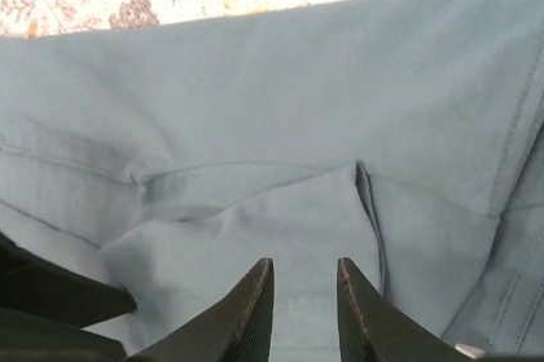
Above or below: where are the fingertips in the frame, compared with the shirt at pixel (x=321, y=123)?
below
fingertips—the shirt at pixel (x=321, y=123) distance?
113 mm
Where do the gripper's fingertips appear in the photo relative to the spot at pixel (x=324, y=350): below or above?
above
